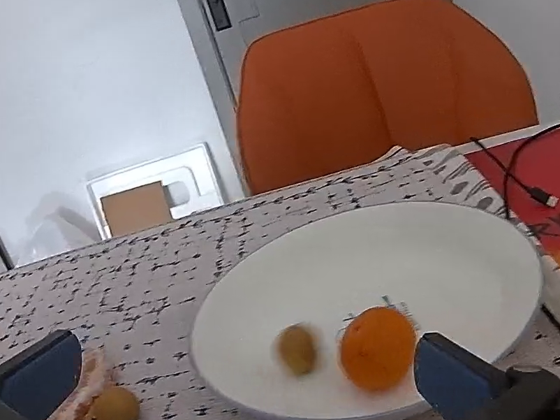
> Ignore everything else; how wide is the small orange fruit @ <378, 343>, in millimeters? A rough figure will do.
43 millimeters
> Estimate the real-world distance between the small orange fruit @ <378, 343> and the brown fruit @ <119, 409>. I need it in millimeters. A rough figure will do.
158 millimeters
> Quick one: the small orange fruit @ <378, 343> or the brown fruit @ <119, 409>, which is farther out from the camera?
the brown fruit
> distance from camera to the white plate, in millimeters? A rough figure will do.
313 millimeters
